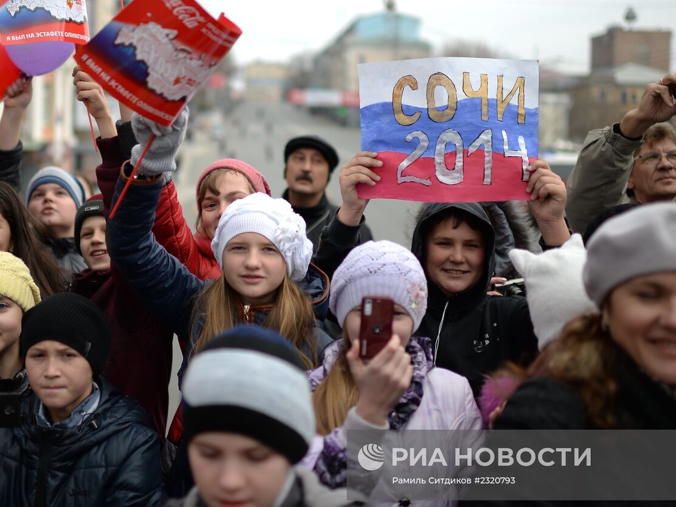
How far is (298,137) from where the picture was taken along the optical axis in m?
6.16

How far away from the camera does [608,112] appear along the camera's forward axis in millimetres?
34190

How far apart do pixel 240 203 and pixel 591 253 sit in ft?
5.42

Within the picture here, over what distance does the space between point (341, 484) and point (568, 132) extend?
44219 millimetres

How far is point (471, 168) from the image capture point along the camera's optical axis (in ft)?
10.4

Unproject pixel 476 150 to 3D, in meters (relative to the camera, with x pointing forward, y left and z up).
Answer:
(3.19, -0.59, 0.44)

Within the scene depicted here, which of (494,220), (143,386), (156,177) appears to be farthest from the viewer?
(494,220)

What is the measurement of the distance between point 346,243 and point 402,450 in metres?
1.22

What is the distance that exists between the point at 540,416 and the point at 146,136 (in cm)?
170

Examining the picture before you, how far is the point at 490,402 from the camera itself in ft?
8.02

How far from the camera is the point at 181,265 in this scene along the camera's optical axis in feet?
10.4

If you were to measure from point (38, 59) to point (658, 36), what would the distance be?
35124 mm

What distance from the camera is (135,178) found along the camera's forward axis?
2.73m

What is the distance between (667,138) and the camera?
4396 mm

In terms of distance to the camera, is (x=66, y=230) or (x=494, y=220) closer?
(x=494, y=220)

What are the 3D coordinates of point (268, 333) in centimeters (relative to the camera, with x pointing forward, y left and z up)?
(192, 18, -21)

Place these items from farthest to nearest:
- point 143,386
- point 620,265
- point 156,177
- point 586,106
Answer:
1. point 586,106
2. point 143,386
3. point 156,177
4. point 620,265

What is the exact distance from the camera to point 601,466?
1756 millimetres

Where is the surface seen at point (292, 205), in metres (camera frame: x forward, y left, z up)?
(5.73, 0.34, 0.37)

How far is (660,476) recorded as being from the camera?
5.73ft

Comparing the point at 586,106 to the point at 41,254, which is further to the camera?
the point at 586,106

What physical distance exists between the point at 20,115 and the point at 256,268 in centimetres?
245

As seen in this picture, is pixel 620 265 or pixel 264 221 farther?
pixel 264 221
